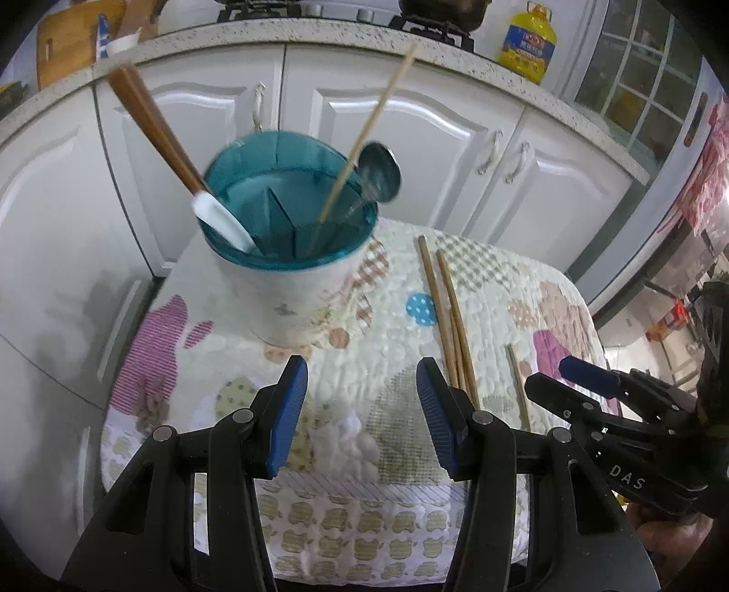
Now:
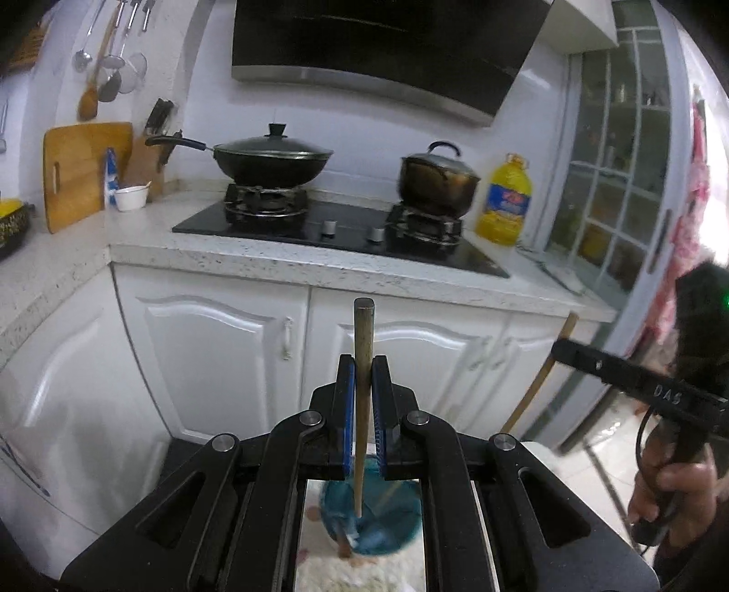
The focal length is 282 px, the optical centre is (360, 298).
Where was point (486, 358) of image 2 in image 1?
[497, 162]
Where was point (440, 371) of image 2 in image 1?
[441, 165]
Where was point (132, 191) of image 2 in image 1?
[123, 39]
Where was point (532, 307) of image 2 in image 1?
[550, 107]
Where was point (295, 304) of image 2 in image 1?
[269, 69]
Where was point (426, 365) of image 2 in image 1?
[423, 152]
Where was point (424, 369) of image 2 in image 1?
[421, 158]
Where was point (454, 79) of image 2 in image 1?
out of view
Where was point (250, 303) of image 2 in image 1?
[222, 75]
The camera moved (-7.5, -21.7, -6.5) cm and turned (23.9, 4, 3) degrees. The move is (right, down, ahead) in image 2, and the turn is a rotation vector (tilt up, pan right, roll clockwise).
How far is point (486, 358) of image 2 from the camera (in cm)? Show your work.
Match in image 1: (497, 162)
Lens distortion: too large to triangulate
Depth by eye ≈ 63.5 cm
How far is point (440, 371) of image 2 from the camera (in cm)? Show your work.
Match in image 1: (441, 165)
Lens distortion: too large to triangulate
Depth by eye ≈ 63.6 cm
